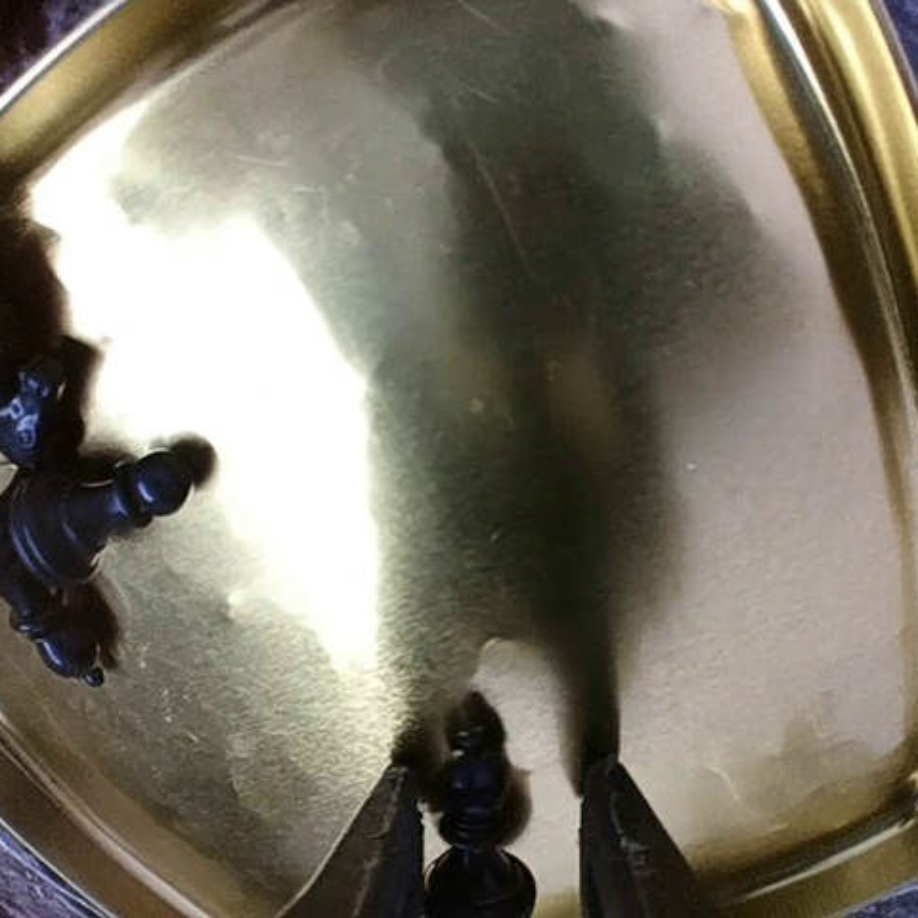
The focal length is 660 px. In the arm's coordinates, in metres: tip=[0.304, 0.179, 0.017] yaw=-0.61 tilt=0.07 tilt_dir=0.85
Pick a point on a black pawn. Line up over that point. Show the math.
Black pawn: at (64, 521)
Spot straight below the gripper: (501, 793)
Gap right in the image ≈ -0.056 m
Gap up in the image ≈ 0.050 m
Image right, in the arm's axes = (cos(yaw), sin(yaw)) = (cos(-0.61), sin(-0.61)) = (0.820, -0.573)
Image up, in the arm's axes = (-sin(yaw), cos(yaw)) = (0.573, 0.820)
Move = gap right × image right + gap up × image up = -0.056 × (0.820, -0.573) + 0.050 × (0.573, 0.820) = (-0.017, 0.073) m
New position = tip + move = (0.304, 0.179) + (-0.017, 0.073) = (0.287, 0.252) m
Distance to move = √((-0.017)² + 0.073²) = 0.075 m
Lined up before the move (within 0.02 m)? 0.075 ≥ 0.02, so no
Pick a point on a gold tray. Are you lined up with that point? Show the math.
Gold tray: at (557, 316)
Spot straight below the gripper: (501, 793)
Gap right in the image ≈ 0.006 m
Gap up in the image ≈ 0.071 m
Image right, in the arm's axes = (cos(yaw), sin(yaw)) = (cos(-0.61), sin(-0.61)) = (0.820, -0.573)
Image up, in the arm's axes = (-sin(yaw), cos(yaw)) = (0.573, 0.820)
Move = gap right × image right + gap up × image up = 0.006 × (0.820, -0.573) + 0.071 × (0.573, 0.820) = (0.046, 0.055) m
New position = tip + move = (0.304, 0.179) + (0.046, 0.055) = (0.350, 0.234) m
Distance to move = √(0.046² + 0.055²) = 0.072 m
Lined up (within 0.02 m)? 0.072 ≥ 0.02, so no
